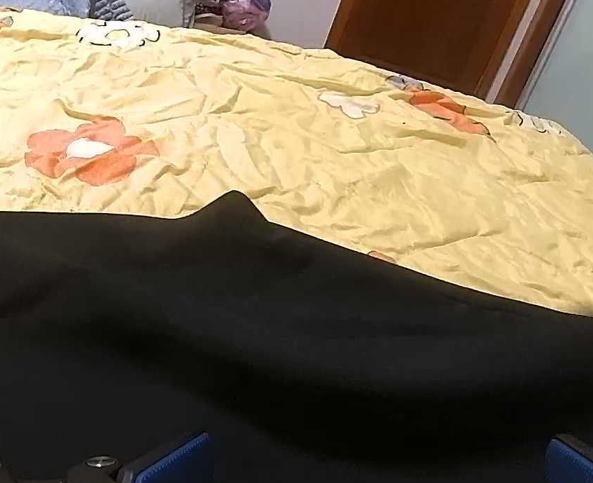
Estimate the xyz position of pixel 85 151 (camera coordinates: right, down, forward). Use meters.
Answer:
(-0.140, -0.061, 0.323)

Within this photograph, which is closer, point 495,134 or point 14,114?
point 14,114

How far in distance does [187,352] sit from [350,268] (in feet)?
0.372

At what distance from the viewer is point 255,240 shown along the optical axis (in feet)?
0.862

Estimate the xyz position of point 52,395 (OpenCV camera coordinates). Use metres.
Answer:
(-0.090, 0.051, 0.169)

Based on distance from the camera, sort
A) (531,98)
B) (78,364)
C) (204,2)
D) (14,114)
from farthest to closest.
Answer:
(204,2) > (531,98) > (14,114) > (78,364)

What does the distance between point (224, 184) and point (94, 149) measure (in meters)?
0.093

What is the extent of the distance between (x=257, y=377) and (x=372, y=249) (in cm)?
14.8

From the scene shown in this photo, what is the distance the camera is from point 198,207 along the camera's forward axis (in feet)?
0.981

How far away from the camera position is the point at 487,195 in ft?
1.381

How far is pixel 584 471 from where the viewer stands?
0.095 m

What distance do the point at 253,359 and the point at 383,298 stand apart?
10.4 cm

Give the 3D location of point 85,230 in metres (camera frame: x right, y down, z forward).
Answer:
(-0.099, -0.008, 0.232)

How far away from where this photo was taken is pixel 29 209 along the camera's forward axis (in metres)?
0.259

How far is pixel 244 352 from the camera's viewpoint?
181mm

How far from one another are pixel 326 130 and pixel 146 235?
9.56 inches

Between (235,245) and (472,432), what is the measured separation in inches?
5.70

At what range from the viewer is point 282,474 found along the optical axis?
158 millimetres

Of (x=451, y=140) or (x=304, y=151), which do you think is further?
(x=451, y=140)

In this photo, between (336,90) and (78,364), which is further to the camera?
(336,90)

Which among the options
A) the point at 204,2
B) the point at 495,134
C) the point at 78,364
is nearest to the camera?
the point at 78,364

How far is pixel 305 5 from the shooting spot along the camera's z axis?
7.436ft

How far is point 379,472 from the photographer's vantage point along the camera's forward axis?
16.1cm
